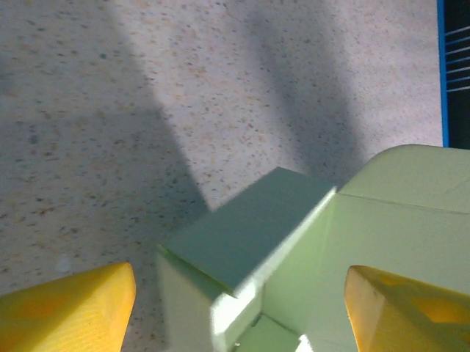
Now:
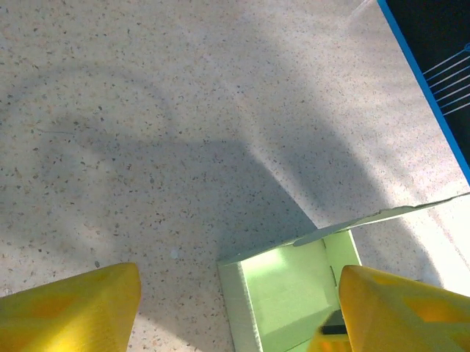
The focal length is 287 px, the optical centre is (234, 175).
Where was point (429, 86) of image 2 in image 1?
[446, 52]
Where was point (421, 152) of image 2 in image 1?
[415, 133]
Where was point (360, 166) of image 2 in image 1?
[351, 145]
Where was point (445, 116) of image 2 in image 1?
[448, 93]
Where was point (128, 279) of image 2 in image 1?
on the gripper
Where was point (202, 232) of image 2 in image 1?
[118, 229]
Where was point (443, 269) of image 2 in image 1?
hidden
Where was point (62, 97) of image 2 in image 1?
out of view
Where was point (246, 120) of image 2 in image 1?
[221, 55]
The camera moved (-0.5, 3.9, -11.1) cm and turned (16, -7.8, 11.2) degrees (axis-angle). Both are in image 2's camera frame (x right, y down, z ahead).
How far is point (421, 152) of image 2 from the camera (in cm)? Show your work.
Match in image 1: (415, 133)
Lens distortion: small
With the camera's turn undone = (415, 133) rotated by (-16, 7.8, -11.2) degrees = (465, 172)
Shift in x = 465 - 421 = 44 px
Pixels from centre = 465 - 234 = 231 px
Depth = (focal length * move right - pixels from centre * move ahead) / shift = (287 * (-0.5) - 231 * (-11.1)) / 44 = (-143.5 - (-2564.1)) / 44 = 2420.6 / 44 = 55.0 cm
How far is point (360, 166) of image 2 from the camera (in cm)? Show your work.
Match in image 1: (351, 145)
Lens distortion: small
With the camera's turn undone = (351, 145) rotated by (-16, 7.8, -11.2) degrees = (399, 198)
Shift in x = 399 - 360 = 39 px
Pixels from centre = 399 - 234 = 165 px
Depth = (focal length * move right - pixels from centre * move ahead) / shift = (287 * (-0.5) - 165 * (-11.1)) / 39 = (-143.5 - (-1831.5)) / 39 = 1688 / 39 = 43.3 cm
